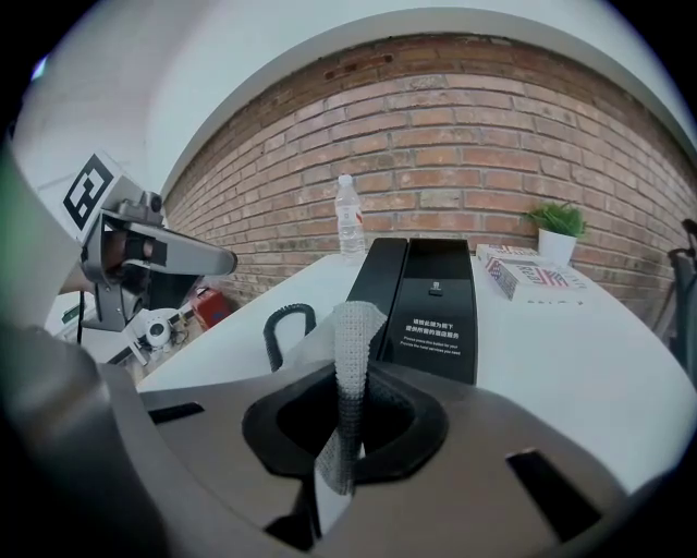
(1) whats closer to the camera the telephone at <430, 300> or the cloth at <350, 381>
Solution: It looks like the cloth is nearer.
(2) Checking: how far is the spot at pixel <295, 191> from my camera right now (centimetres)?
Solution: Somewhere near 54.7 cm.
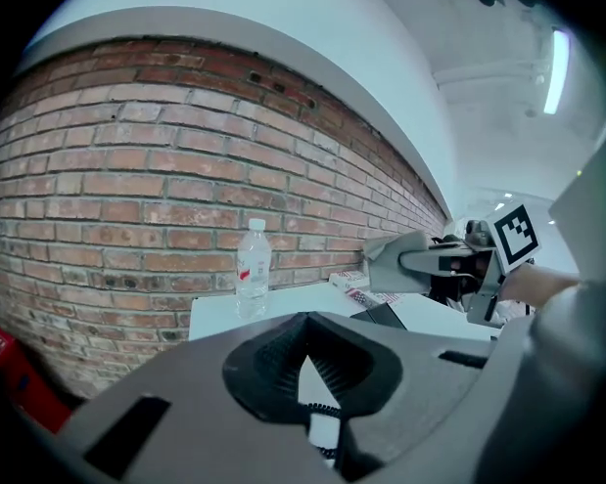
(3) whats closer to the camera the spot at pixel <301, 177> or the spot at pixel <244, 264>
Solution: It looks like the spot at pixel <244, 264> is nearer.
(4) Checking: how far is the spot at pixel <406, 121> from my camera right now (centimetres)?
Solution: Somewhere near 44.2 cm.
